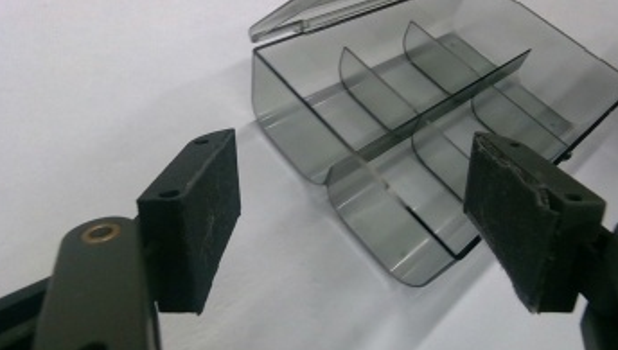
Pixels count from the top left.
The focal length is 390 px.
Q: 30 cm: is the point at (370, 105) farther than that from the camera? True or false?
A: False.
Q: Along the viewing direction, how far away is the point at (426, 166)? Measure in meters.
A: 0.210 m.
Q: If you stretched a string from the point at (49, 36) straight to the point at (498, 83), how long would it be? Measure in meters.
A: 0.274 m.
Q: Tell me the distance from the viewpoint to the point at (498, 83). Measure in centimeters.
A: 25.6 cm.
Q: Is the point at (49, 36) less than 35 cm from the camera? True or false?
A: True.
